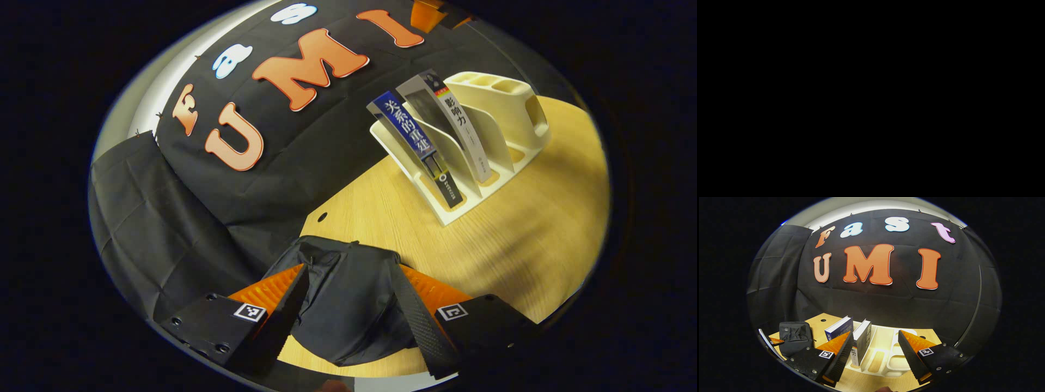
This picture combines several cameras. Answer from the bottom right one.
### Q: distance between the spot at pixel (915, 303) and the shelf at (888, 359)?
About 438 mm

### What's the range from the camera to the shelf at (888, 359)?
About 199 mm

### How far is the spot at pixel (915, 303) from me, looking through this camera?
About 530 mm

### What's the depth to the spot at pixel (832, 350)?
About 81 mm

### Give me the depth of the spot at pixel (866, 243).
About 486 mm

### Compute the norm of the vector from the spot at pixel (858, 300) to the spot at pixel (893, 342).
About 450 mm

